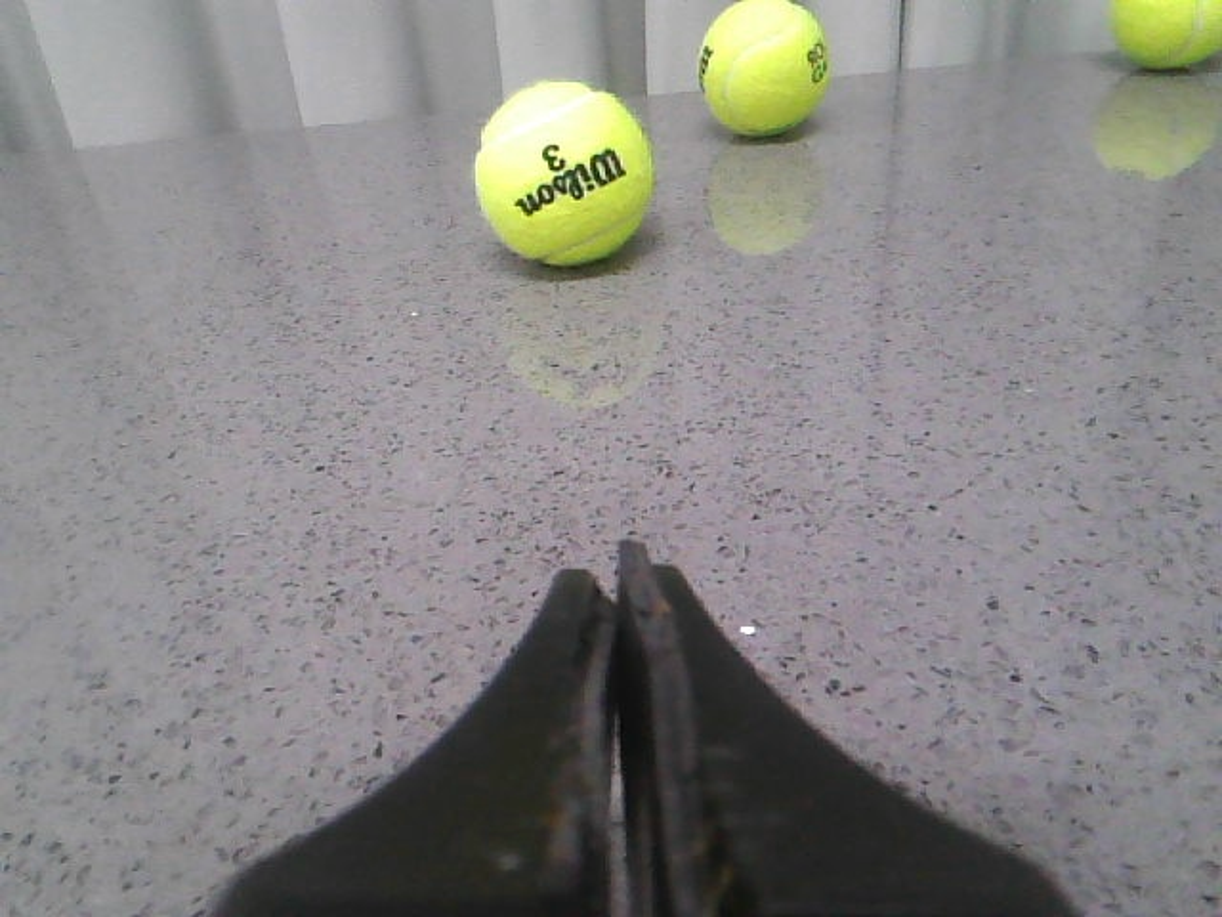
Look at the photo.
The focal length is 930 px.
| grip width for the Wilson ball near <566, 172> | 7 cm |
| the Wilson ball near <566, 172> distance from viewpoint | 33 cm |
